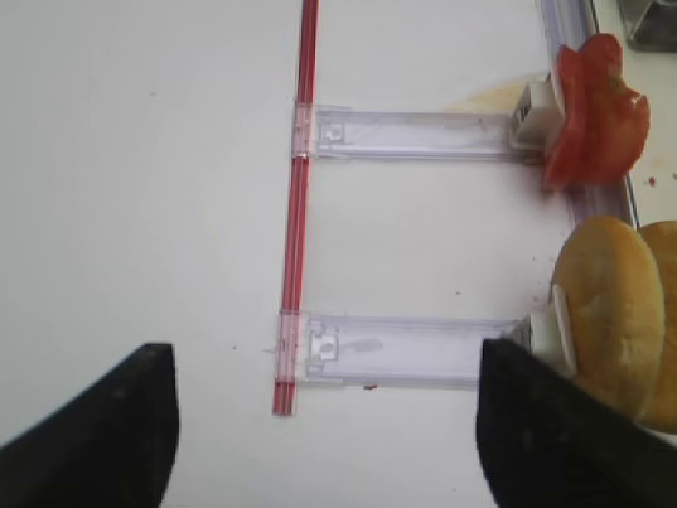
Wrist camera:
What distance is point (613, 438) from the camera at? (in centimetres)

about 8.2 cm

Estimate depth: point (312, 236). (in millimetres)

about 358 mm

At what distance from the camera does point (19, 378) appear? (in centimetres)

about 32.4 cm

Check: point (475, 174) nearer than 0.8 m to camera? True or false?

true

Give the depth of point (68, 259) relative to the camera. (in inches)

about 13.8 in

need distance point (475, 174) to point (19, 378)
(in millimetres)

about 280 mm

